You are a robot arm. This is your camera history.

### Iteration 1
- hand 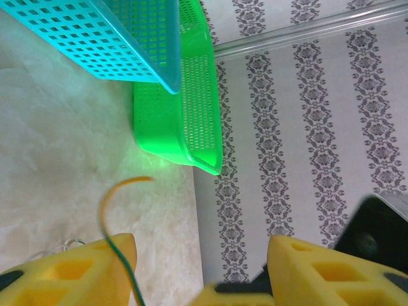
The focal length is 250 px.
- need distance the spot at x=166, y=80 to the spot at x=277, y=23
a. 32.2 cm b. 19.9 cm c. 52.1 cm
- c
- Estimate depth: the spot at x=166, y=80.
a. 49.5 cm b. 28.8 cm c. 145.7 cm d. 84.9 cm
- b

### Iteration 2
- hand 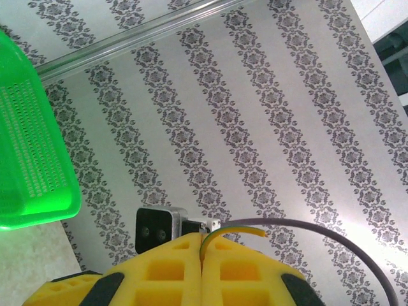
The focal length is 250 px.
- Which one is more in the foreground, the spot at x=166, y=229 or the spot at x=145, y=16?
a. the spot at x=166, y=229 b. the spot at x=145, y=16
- a
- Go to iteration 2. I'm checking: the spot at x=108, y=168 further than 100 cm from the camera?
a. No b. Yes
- a
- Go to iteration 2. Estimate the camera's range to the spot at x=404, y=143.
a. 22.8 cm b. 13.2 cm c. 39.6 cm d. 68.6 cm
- d
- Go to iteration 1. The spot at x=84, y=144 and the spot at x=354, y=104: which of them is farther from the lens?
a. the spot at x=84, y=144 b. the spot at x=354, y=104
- b
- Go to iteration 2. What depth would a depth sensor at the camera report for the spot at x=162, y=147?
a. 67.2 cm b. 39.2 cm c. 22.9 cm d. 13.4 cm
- a
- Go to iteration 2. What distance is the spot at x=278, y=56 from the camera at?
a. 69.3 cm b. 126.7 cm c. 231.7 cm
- a
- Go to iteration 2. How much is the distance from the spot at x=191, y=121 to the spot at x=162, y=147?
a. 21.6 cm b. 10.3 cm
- b
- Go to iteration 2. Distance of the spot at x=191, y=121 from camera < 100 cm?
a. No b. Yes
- b
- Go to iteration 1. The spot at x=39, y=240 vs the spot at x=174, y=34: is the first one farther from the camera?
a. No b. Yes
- a
